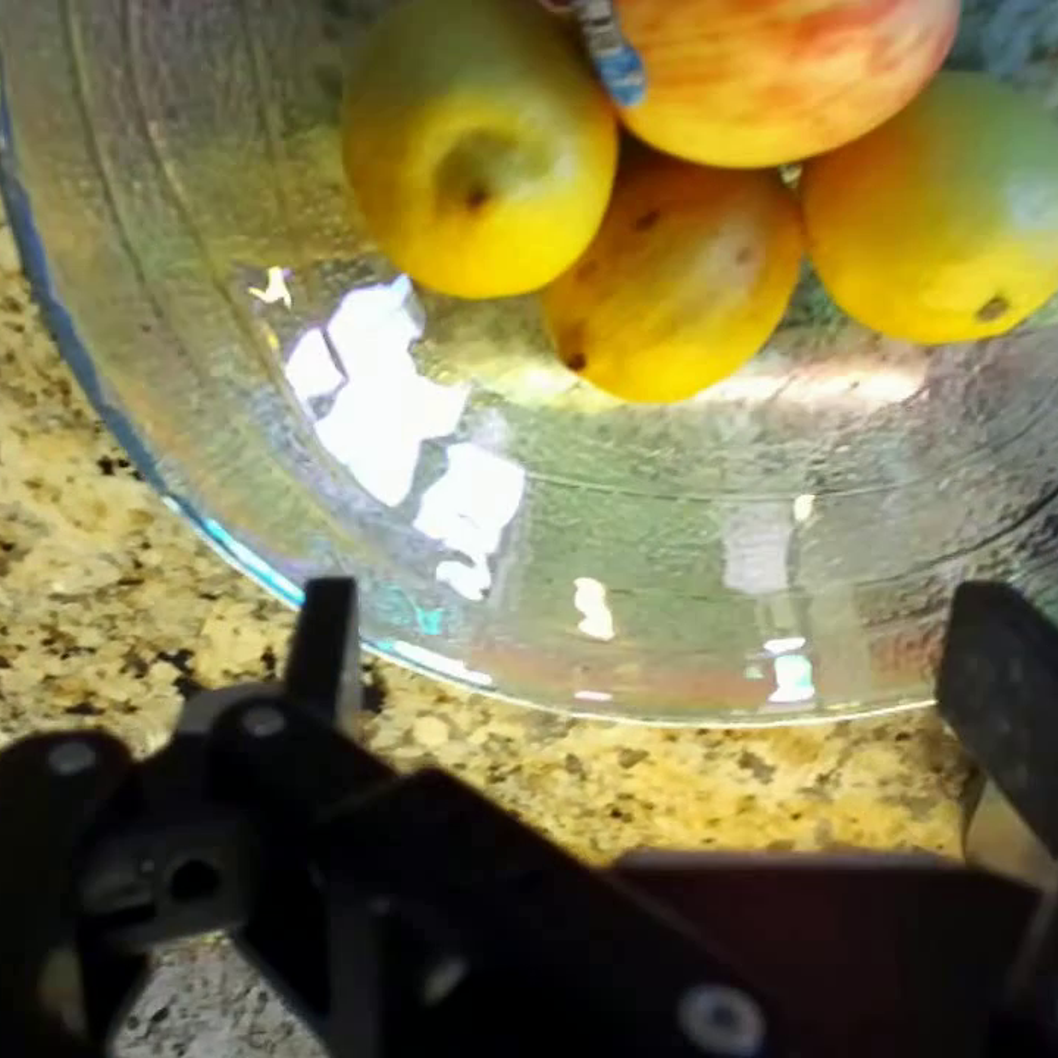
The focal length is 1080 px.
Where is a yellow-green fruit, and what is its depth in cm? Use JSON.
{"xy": [666, 306], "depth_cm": 24.9}
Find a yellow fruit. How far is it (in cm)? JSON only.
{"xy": [948, 200], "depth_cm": 22.9}
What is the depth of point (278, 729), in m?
0.114
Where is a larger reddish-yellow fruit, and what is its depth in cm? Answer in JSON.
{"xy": [751, 83], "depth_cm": 19.9}
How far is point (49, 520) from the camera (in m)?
0.389
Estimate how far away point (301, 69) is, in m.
0.283
